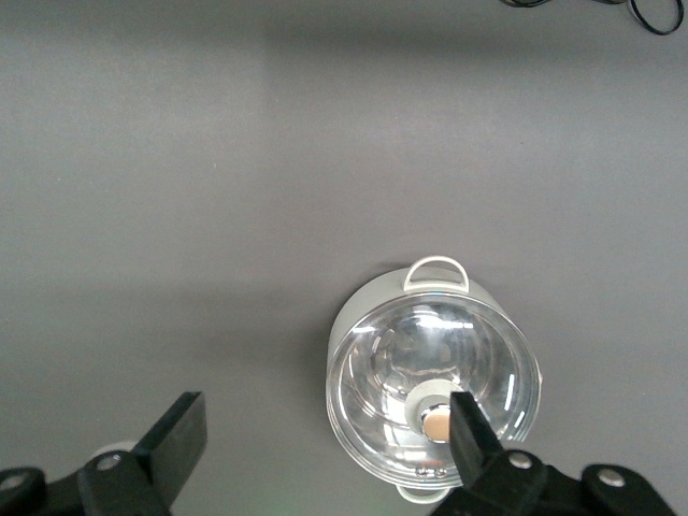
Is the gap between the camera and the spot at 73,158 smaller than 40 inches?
yes

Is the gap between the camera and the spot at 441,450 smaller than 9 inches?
no

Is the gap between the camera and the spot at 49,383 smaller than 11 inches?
no

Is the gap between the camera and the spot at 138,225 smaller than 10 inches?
no

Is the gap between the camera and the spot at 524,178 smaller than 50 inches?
yes

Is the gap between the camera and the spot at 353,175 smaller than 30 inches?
yes

